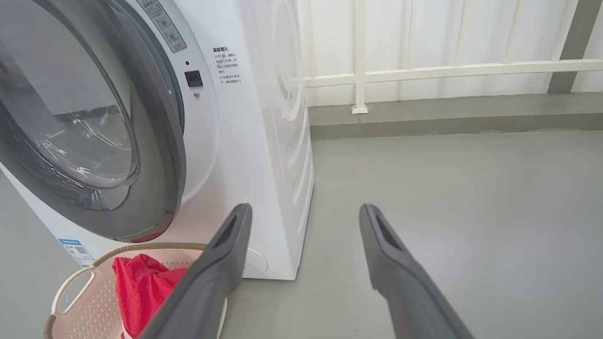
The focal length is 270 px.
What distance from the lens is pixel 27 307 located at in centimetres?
65.8

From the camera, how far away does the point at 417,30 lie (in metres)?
1.258

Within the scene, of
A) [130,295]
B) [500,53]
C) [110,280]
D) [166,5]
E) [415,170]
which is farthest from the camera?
[500,53]

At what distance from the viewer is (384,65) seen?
1.348 metres

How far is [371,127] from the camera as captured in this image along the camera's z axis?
1.274 m

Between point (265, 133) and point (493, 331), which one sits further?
point (493, 331)

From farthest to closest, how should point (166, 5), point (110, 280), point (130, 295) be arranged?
1. point (110, 280)
2. point (130, 295)
3. point (166, 5)

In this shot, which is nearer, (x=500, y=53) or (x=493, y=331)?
(x=493, y=331)

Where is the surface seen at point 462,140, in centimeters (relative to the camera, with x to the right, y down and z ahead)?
(69.3, -12.6, 118.6)

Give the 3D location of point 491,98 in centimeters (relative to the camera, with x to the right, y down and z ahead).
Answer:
(93.3, -35.1, 136.0)

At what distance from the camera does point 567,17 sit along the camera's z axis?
3.552 ft

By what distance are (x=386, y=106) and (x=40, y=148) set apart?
133.5 cm

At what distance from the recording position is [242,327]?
0.560 metres

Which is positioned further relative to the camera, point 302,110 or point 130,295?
point 302,110

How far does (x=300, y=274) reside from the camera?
66.6 centimetres

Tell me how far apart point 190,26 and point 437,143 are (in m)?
1.102

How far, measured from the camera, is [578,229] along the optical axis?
2.271 ft

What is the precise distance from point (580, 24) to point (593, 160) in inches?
22.49

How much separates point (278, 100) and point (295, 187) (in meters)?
0.219

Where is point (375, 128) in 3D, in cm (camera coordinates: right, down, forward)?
(34.0, -18.7, 127.3)

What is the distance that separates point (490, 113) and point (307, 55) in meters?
0.874

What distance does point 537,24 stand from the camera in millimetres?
1145

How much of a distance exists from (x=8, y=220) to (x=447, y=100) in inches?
80.55
